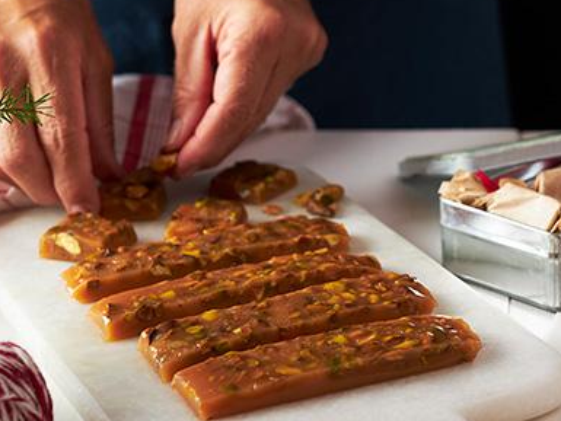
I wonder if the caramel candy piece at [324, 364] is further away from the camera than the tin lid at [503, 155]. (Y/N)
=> N
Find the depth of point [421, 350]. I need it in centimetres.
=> 98.1
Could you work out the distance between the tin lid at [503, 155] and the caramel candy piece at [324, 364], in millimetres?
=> 271
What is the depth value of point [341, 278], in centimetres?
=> 107.2
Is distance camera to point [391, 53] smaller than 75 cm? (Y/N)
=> N
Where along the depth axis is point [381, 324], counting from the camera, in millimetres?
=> 1008
